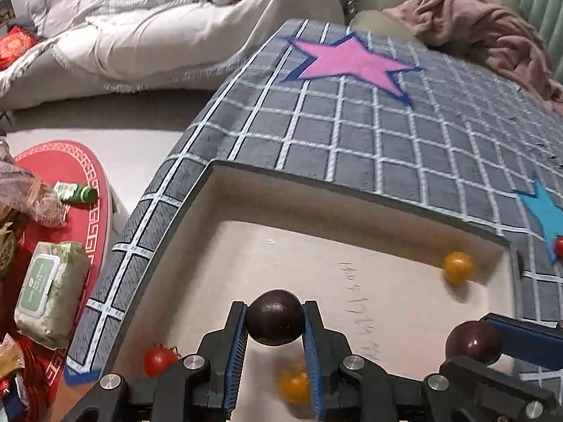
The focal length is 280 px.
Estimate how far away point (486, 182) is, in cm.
20.6
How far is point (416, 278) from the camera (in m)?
0.158
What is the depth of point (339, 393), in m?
0.070
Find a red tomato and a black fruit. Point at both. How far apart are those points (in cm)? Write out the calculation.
Red tomato: pixel (158, 358), depth ≈ 12.1 cm
Black fruit: pixel (275, 317), depth ≈ 10.6 cm
Offset across the image ≈ 6.5 cm
Depth offset = 12.1 − 10.6 = 1.5 cm
Distance = √(offset across the image² + depth offset²) = √(6.5² + 1.5²) = 6.7 cm
